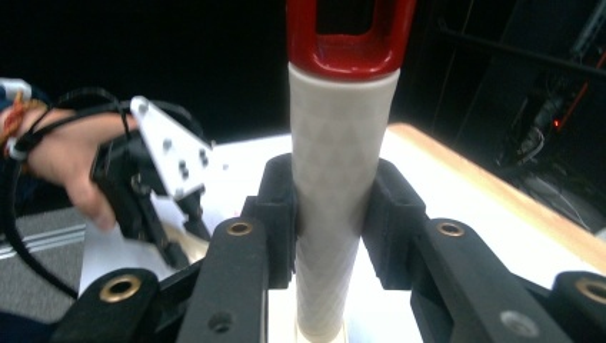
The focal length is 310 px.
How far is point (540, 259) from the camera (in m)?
0.352
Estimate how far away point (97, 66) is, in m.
0.957
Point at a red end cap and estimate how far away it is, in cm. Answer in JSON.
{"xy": [338, 56], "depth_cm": 6.7}
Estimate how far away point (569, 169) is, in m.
1.587
